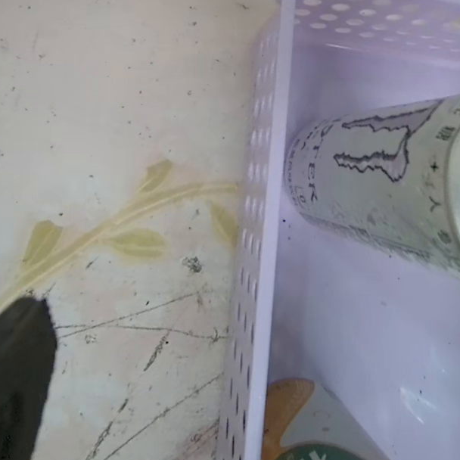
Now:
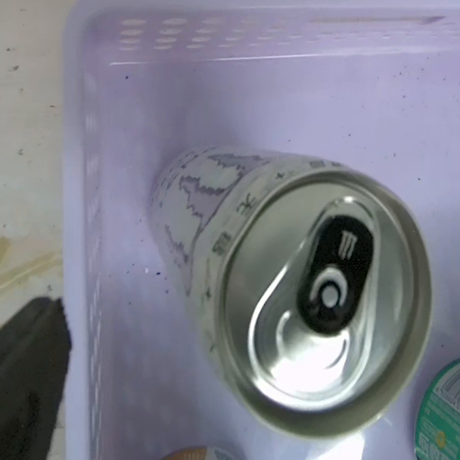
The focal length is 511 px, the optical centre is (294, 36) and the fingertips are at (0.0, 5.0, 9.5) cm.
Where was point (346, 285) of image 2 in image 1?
out of view
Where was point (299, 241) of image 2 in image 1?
out of view
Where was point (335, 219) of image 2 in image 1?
out of view
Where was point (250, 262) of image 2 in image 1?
out of view
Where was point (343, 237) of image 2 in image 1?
out of view
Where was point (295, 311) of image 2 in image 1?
out of view
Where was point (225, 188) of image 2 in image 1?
[427, 107]
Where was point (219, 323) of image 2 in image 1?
[444, 188]
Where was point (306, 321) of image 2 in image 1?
out of view
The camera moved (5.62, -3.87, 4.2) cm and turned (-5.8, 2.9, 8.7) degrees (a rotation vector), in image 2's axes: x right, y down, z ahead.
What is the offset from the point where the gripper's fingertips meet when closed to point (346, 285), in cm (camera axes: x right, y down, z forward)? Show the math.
Match in image 1: out of view, so can't triangulate
Depth ≈ 11.9 cm
Right of the camera ≈ 1.2 cm
Down from the camera ≈ 5.4 cm
From the fingertips = (right, down, depth) − fingertips = (1.2, 5.4, 11.9) − (0.0, 5.0, 9.5) = (1.2, 0.4, 2.4) cm
Between the fingers? no
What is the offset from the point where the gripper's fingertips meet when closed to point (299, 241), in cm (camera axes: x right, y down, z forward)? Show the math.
Match in image 1: out of view, so can't triangulate
Depth ≈ 11.8 cm
Right of the camera ≈ 0.1 cm
Down from the camera ≈ 4.4 cm
From the fingertips = (right, down, depth) − fingertips = (0.1, 4.4, 11.8) − (0.0, 5.0, 9.5) = (0.1, -0.6, 2.3) cm
Between the fingers? no
